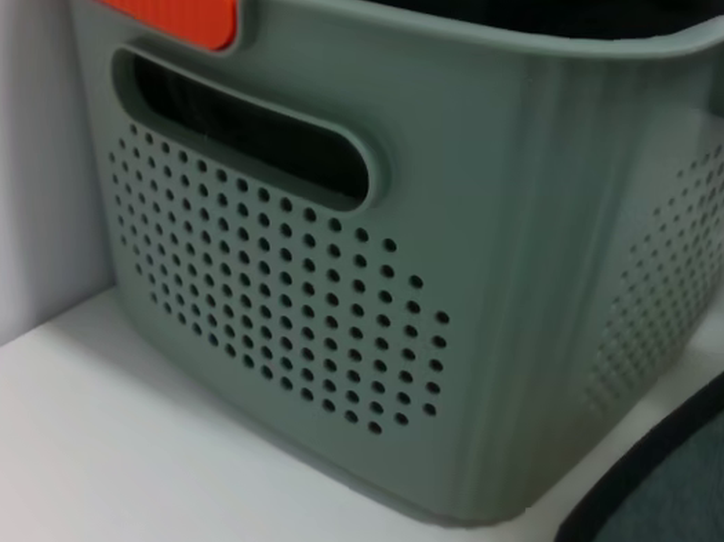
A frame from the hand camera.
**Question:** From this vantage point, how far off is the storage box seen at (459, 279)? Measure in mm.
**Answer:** Roughly 263 mm from the viewpoint.

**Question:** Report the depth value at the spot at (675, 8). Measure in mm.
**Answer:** 260 mm, roughly.

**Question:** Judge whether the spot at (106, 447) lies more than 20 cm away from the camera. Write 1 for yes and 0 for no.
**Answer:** 1

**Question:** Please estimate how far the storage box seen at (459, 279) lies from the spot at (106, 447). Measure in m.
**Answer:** The distance is about 0.184 m.

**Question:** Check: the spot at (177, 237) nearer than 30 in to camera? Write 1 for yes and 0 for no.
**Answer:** 1

